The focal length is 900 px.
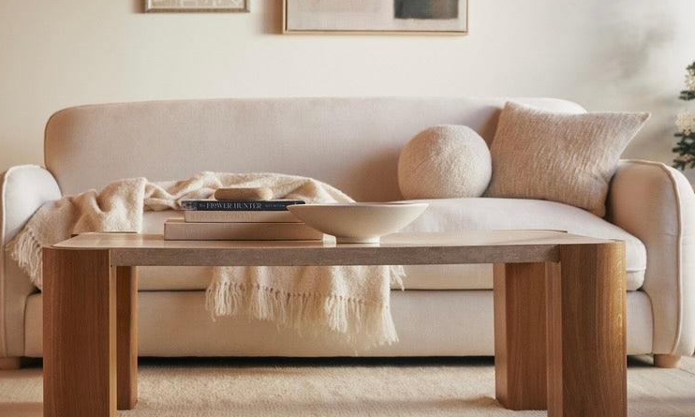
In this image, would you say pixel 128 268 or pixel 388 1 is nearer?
pixel 128 268

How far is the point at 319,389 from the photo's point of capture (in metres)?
2.14

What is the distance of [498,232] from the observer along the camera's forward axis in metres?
1.86

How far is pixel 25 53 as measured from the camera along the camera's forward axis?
11.8ft

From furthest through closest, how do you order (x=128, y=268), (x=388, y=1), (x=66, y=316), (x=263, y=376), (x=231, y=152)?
(x=388, y=1) > (x=231, y=152) > (x=263, y=376) > (x=128, y=268) > (x=66, y=316)

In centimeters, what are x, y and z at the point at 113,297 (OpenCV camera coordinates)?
(-41, 15, 155)

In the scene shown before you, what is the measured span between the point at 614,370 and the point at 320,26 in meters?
2.40

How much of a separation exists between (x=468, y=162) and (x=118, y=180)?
109 cm

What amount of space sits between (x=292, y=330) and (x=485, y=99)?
1228mm

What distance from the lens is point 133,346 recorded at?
193 cm

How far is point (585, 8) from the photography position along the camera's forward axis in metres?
3.74

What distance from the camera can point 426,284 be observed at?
240 cm

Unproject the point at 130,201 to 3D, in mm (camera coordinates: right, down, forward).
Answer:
(-598, -21, 2467)

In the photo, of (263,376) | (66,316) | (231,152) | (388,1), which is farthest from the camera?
(388,1)

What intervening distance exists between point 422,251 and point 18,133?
2588 mm

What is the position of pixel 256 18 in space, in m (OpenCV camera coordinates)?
(-0.37, -0.77, 3.64)

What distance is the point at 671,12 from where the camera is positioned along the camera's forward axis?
377cm

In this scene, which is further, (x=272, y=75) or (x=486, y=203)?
(x=272, y=75)

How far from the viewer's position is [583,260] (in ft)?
5.05

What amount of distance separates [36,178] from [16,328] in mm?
510

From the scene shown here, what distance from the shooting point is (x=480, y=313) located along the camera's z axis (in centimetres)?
242

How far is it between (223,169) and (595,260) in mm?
1733
